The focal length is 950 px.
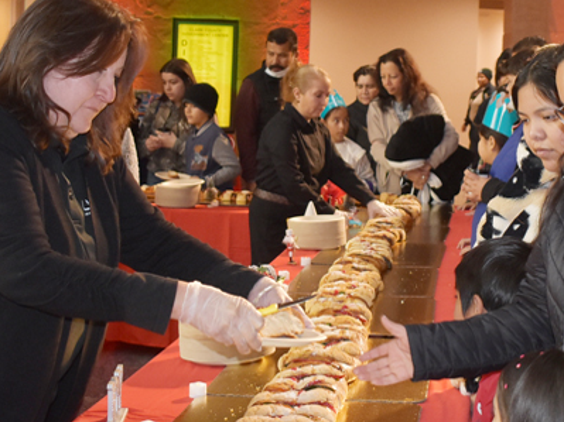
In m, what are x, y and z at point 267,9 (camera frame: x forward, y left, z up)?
(10.35, 0.15, 2.19)

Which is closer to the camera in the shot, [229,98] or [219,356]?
[219,356]

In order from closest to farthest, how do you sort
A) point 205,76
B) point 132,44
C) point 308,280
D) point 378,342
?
point 132,44
point 378,342
point 308,280
point 205,76

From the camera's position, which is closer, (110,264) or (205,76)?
(110,264)

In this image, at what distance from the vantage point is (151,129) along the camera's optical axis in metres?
7.05

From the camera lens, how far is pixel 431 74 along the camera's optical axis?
11652 mm

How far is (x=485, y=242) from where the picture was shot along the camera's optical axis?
9.00ft

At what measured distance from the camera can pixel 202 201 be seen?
6.19 metres

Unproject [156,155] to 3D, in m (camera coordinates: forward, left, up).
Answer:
(6.93, 0.90, 0.40)

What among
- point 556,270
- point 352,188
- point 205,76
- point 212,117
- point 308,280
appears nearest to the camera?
point 556,270

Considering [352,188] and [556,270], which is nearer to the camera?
[556,270]

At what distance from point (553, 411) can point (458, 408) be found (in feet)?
2.68

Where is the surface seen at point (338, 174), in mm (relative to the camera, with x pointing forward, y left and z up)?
(5504, -331, 214)

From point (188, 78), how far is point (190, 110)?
0.74 m

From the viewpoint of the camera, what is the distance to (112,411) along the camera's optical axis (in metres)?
2.07

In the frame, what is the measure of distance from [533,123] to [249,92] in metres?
4.54

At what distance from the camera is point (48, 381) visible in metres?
2.08

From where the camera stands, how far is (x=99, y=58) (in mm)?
2057

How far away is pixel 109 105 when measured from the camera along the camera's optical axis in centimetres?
238

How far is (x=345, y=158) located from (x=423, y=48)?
5284 millimetres

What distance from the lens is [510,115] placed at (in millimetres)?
4171

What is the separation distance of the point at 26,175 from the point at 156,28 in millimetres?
8517

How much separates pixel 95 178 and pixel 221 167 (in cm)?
433
